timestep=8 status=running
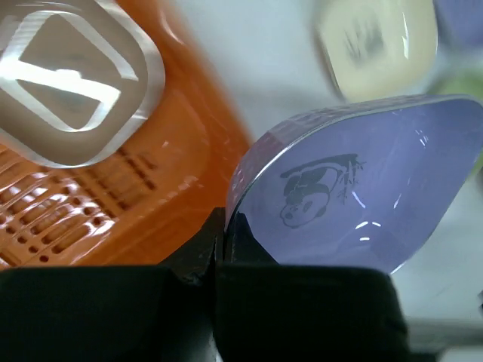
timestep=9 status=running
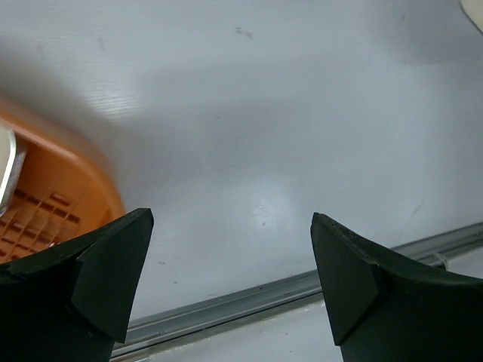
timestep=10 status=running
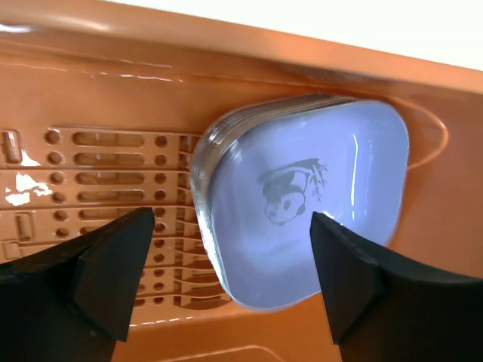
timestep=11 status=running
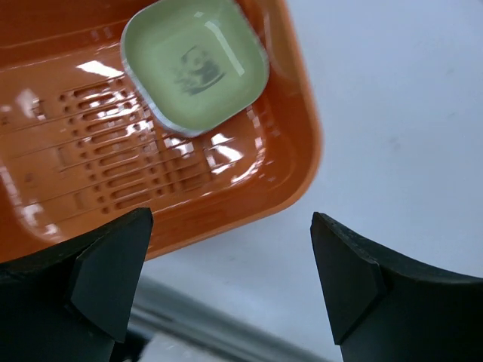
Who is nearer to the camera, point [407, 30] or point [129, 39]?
Point [129, 39] is nearer.
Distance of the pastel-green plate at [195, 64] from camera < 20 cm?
No
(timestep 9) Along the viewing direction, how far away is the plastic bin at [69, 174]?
Approximately 34.5 cm.
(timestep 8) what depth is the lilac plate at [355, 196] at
Roughly 19.4 cm.
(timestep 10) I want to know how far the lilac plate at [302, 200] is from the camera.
It's about 22.1 cm away.
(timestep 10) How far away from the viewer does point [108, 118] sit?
About 21.6 cm.
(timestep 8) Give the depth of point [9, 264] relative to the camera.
I'd say 33.5 cm.
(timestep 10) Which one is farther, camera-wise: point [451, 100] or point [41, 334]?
The farther one is point [451, 100].
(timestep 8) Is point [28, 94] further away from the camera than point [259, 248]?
Yes
